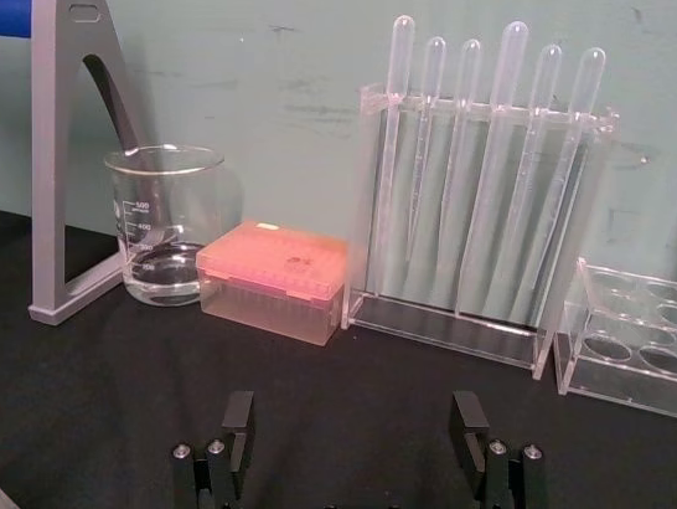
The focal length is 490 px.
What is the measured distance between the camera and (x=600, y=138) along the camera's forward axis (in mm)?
306

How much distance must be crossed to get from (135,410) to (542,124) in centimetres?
32.3

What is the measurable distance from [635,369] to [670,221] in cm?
11.1

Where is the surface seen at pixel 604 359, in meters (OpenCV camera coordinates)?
(0.186, 0.073, 0.342)

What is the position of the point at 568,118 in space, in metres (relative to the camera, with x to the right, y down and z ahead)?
(0.149, -0.088, 0.317)

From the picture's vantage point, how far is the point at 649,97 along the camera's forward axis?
32.8 cm

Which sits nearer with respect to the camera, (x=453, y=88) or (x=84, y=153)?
(x=453, y=88)

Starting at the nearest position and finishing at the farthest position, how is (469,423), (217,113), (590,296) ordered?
(469,423) → (590,296) → (217,113)

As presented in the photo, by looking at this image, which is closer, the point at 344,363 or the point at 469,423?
the point at 469,423

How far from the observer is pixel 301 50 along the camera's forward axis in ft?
1.275

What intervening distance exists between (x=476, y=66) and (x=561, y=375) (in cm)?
22.7

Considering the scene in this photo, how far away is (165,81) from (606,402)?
440mm

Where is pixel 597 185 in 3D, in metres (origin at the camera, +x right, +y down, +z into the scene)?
(0.174, -0.046, 0.330)

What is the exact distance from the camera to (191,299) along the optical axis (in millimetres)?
411

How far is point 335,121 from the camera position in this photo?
0.404 m

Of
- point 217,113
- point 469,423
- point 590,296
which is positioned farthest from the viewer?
point 217,113

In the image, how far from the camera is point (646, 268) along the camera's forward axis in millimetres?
373

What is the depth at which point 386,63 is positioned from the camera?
14.74 inches

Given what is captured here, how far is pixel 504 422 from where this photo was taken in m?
0.312

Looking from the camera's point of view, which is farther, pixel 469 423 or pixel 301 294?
pixel 301 294

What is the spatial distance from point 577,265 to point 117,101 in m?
0.383

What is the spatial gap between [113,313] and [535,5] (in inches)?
15.24

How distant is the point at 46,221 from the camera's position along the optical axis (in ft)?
1.166
